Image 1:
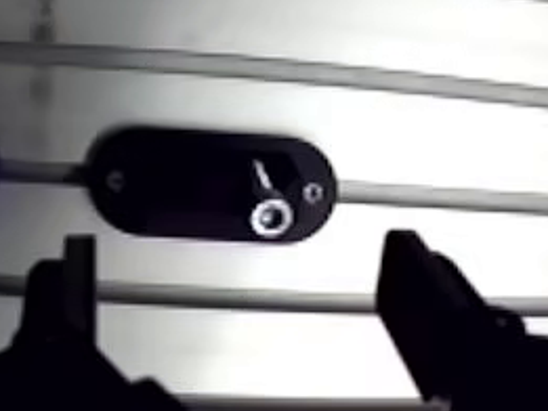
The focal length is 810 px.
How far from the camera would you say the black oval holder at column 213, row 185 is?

Approx. 328 millimetres.

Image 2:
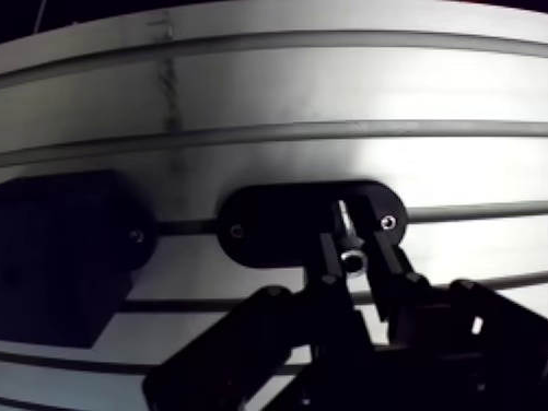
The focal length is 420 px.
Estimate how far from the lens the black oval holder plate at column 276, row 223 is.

Approx. 224 millimetres.

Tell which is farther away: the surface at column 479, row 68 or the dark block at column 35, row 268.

The surface at column 479, row 68.

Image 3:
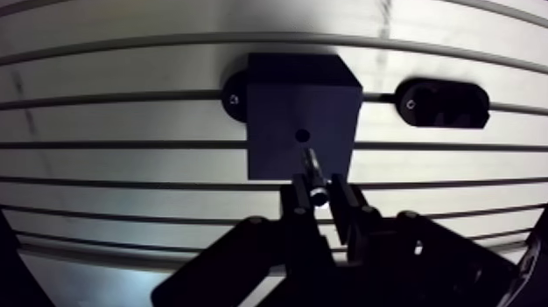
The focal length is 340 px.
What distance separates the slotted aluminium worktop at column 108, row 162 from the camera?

Approx. 315 millimetres.

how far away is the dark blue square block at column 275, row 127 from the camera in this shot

Approx. 221 millimetres.

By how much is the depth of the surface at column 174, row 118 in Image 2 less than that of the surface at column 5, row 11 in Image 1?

95 millimetres.

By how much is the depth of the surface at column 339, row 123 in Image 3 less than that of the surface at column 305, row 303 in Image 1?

143 millimetres.

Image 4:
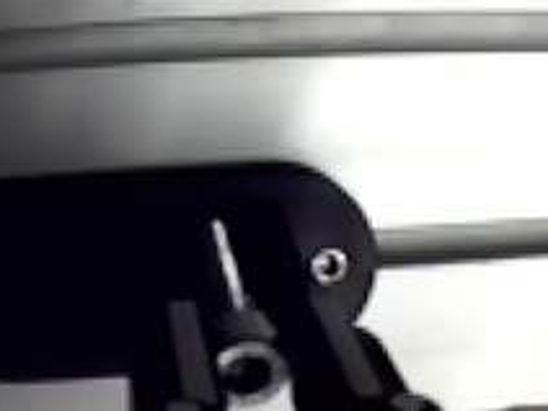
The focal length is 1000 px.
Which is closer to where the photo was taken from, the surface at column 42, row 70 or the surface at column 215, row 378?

The surface at column 215, row 378.

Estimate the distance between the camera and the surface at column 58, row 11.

Approx. 206 millimetres.

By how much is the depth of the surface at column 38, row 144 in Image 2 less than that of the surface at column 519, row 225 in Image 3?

176 millimetres.

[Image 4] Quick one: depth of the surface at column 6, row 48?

Approx. 212 millimetres.

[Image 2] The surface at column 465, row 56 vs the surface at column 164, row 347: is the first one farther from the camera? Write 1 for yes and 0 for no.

0

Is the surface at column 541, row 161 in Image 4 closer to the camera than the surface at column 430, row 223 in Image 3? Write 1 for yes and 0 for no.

0

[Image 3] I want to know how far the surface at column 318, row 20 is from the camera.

Approx. 248 millimetres.

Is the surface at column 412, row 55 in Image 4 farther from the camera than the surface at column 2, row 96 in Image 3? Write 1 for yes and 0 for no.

0

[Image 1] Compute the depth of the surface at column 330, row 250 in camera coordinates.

Approx. 357 millimetres.

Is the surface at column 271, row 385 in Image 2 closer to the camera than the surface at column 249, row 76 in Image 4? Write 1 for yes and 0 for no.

0

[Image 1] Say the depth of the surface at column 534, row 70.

Approx. 365 millimetres.

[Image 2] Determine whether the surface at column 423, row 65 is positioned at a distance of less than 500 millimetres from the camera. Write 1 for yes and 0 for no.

1

